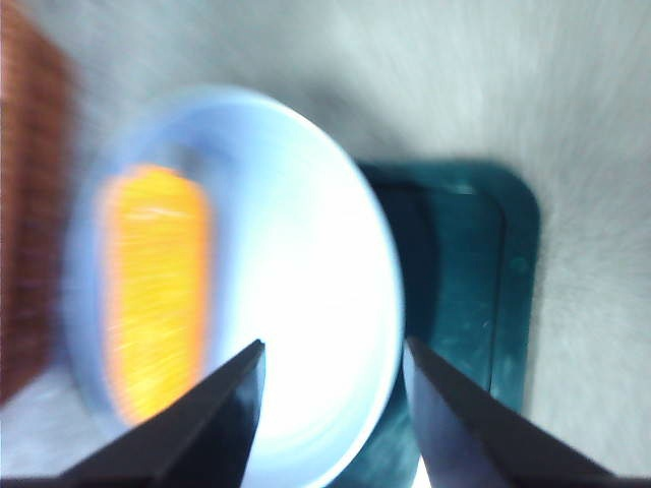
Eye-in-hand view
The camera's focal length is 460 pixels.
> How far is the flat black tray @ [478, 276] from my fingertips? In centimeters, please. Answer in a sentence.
Measured from the fingertips, the flat black tray @ [478, 276] is 8.9 cm away.
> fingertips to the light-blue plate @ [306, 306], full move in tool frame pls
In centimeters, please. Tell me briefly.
Move 1.4 cm left, 3.8 cm down and 9.3 cm forward.
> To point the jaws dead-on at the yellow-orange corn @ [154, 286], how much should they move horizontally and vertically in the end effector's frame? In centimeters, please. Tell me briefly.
It's 8.5 cm left and 2.6 cm down.
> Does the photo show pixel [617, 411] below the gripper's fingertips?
Yes.
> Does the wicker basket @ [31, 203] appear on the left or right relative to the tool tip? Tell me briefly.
Measured against the claw, the wicker basket @ [31, 203] lies left.
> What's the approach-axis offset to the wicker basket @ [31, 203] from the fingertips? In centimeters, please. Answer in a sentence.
In the pointing direction, the distance still to close between the jaws and the wicker basket @ [31, 203] is 18.1 cm.
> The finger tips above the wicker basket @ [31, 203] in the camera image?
No.
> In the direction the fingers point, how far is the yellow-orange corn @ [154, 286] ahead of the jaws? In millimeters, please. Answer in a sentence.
The gripper's remaining advance to be level with the yellow-orange corn @ [154, 286] is 91 mm.
